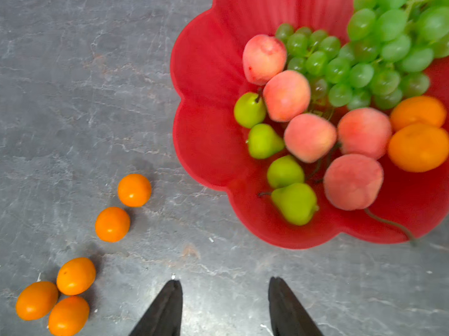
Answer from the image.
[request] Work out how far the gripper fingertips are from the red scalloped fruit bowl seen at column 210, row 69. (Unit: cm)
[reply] 18.7 cm.
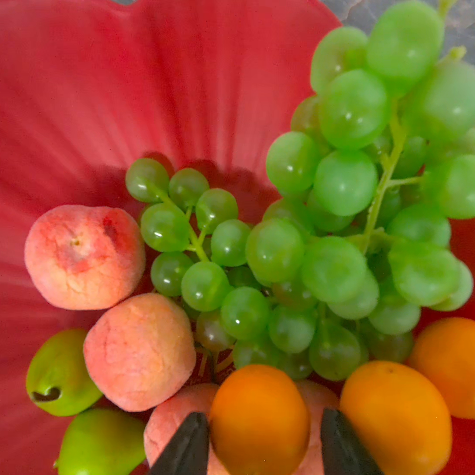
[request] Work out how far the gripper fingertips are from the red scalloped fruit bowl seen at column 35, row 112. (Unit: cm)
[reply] 13.6 cm.
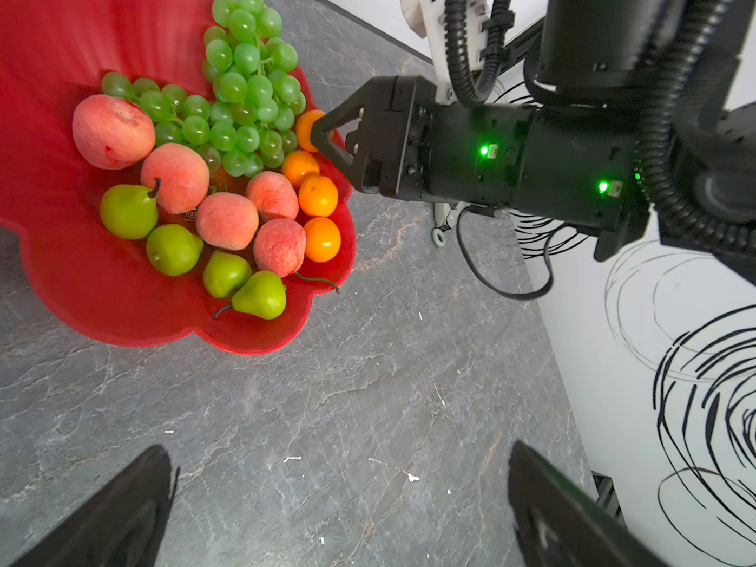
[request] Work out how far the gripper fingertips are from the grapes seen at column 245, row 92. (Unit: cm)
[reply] 23.1 cm.
